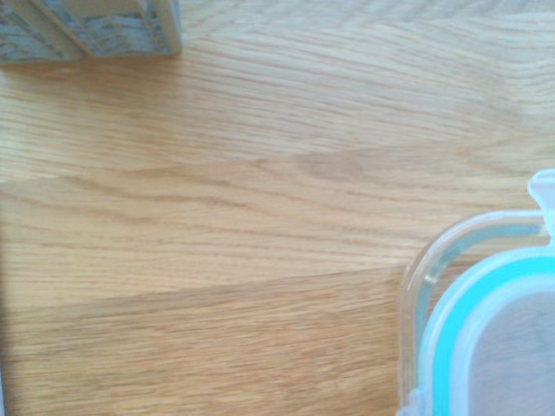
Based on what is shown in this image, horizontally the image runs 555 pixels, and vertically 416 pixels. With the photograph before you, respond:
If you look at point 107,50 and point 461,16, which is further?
point 461,16

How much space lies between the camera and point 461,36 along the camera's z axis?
0.728 ft

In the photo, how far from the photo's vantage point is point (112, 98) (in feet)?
0.691

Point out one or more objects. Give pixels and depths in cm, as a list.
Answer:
- basket (91, 29): 17.7 cm

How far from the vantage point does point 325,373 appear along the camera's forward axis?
21.6 cm

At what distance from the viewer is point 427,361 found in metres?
0.218

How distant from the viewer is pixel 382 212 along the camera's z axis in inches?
8.61

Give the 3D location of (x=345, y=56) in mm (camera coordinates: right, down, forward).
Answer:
(25, -65, 218)

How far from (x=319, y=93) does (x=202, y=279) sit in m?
0.091

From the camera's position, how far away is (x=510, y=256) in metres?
0.220

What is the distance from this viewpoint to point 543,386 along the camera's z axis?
8.56 inches

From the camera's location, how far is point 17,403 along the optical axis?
20.6 centimetres

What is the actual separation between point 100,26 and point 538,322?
8.01 inches

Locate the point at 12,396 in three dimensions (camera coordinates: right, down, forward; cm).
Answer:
(-10.7, 7.3, 20.6)

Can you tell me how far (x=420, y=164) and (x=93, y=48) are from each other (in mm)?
138

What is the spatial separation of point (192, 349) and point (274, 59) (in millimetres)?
124
